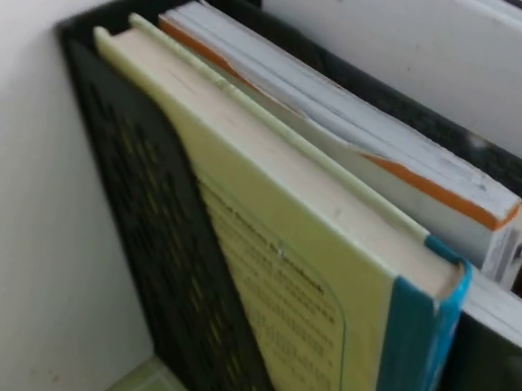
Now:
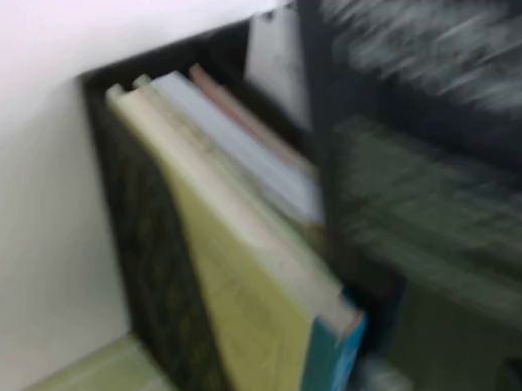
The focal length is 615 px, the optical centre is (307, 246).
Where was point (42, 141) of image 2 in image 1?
[18, 113]
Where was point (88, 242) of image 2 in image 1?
[92, 245]
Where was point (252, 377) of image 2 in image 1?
[307, 384]
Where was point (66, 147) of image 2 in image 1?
[50, 121]
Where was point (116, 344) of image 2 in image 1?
[138, 371]
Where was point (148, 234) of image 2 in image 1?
[159, 219]
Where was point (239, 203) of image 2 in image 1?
[271, 138]
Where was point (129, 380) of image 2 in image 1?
out of view
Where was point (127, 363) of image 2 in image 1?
out of view
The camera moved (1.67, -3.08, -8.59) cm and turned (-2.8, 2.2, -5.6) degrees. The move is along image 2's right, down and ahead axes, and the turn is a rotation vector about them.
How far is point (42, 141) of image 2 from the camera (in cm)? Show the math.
Match in image 1: (18, 113)
Lens distortion: small
With the camera's turn undone = (18, 113) rotated by (2.8, -2.2, 5.6) degrees = (1, 49)
Shift in y = 49 - 141 = -92 px
Pixels from centre = 49 - 246 = -197 px
Depth = (focal length × move down - pixels from centre × move ahead) / shift = (615 × (-3.08) - (-197) × (-8.59)) / (-92) = (-1894.2 - 1692.23) / (-92) = -3586.43 / (-92) = 39.0 cm
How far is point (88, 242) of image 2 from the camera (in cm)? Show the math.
Match in image 1: (92, 245)
Lens distortion: small
With the camera's turn undone = (92, 245) rotated by (2.8, -2.2, 5.6) degrees = (67, 192)
Shift in y = 192 - 242 = -50 px
Pixels from centre = 192 - 246 = -54 px
Depth = (focal length × move down - pixels from centre × move ahead) / shift = (615 × (-3.08) - (-54) × (-8.59)) / (-50) = (-1894.2 - 463.86) / (-50) = -2358.06 / (-50) = 47.2 cm
